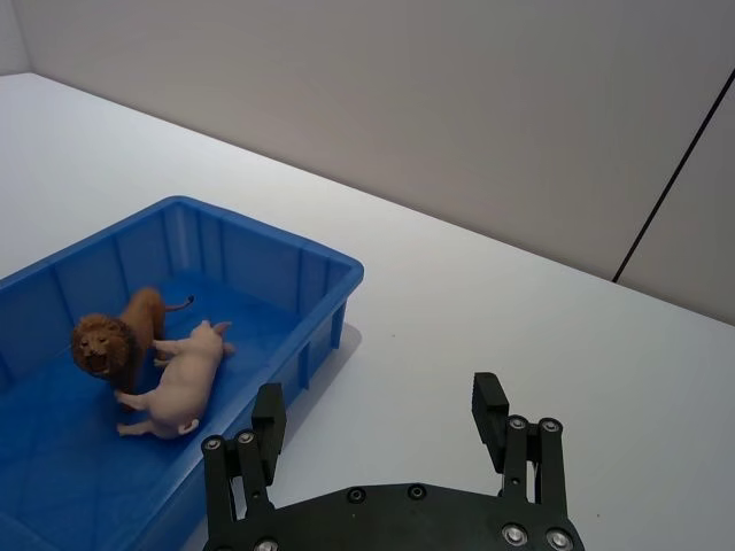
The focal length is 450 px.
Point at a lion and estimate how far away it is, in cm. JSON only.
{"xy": [110, 344], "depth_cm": 25.2}
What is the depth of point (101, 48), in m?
0.67
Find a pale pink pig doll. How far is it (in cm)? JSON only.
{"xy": [175, 404], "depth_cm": 26.8}
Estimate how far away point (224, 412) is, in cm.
22.6
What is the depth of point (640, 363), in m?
0.40
